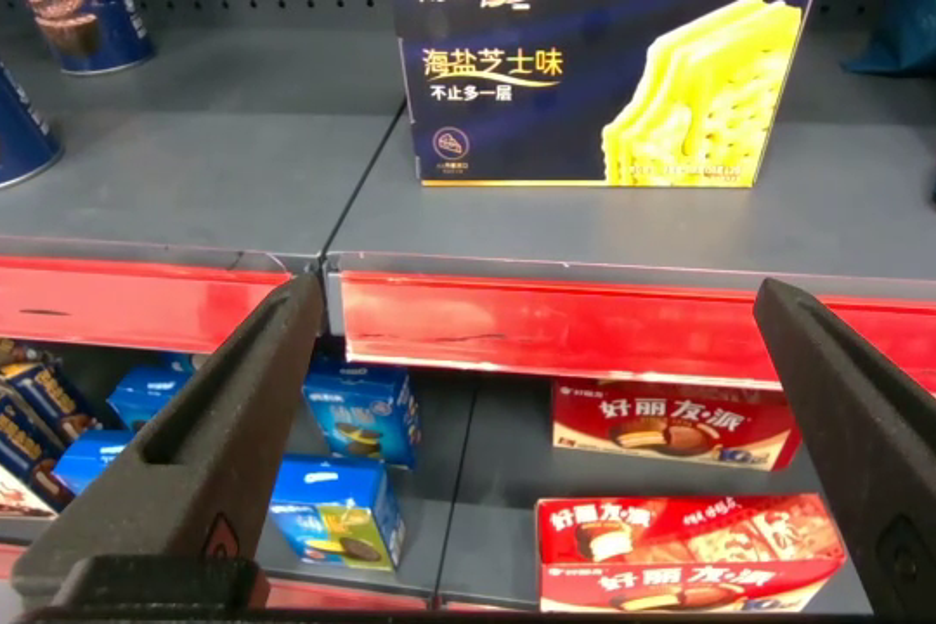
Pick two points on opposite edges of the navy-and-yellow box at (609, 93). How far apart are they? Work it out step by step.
Real size ≈ 18.6 cm
Edges: (408, 93), (780, 93)
Apparent size = 780 - 408 = 372 px
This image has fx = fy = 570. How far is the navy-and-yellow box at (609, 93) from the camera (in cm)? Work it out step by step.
Depth = focal length × real size / apparent size = 570 × 18.6 / 372 = 28.5 cm
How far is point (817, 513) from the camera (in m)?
0.49
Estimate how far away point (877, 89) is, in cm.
39.7
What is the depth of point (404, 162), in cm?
31.9
